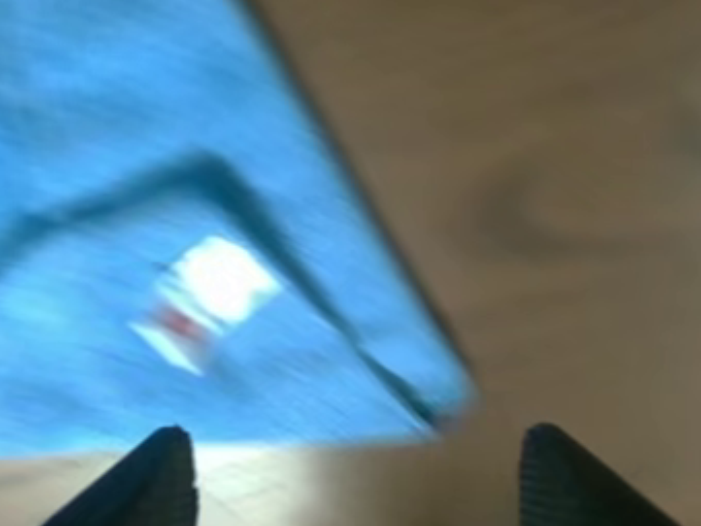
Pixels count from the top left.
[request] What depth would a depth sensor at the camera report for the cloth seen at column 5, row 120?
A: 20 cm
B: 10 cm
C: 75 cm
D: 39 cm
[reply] A
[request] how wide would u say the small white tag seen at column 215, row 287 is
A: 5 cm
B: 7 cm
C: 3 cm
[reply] C
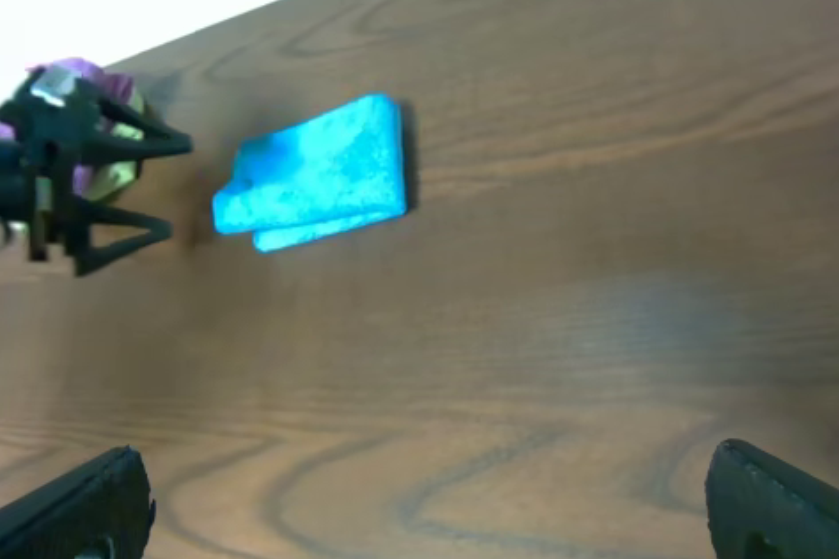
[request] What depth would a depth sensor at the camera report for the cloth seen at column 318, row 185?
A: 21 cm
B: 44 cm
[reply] B
